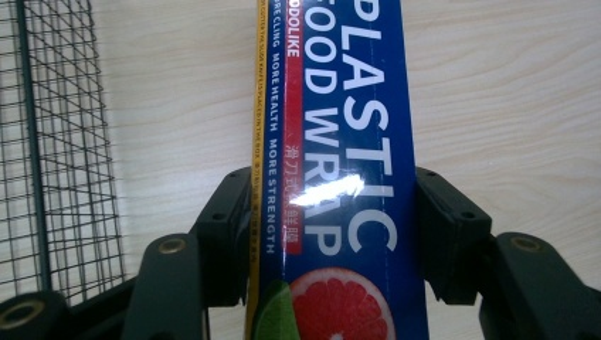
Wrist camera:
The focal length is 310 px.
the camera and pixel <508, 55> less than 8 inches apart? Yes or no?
No.

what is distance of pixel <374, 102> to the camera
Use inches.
3.7 inches.

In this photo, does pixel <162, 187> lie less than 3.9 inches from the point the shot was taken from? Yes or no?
No.

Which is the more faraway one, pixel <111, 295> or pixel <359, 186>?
Pixel <359, 186>.

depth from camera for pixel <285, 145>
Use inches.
3.4 inches.

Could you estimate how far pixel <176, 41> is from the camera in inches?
9.1 inches.

